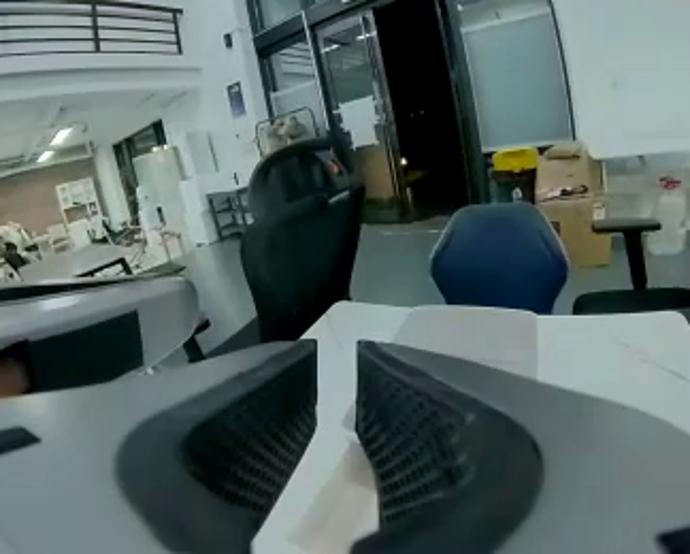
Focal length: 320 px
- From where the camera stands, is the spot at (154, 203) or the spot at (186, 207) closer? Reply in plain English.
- Pretty sure it's the spot at (186, 207).
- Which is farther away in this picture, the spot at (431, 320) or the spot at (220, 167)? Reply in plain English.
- The farther one is the spot at (220, 167).
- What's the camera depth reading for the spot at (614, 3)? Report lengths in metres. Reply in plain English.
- About 1.44 m from the camera.
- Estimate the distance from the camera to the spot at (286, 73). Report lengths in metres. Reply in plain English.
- 3.53 m from the camera.
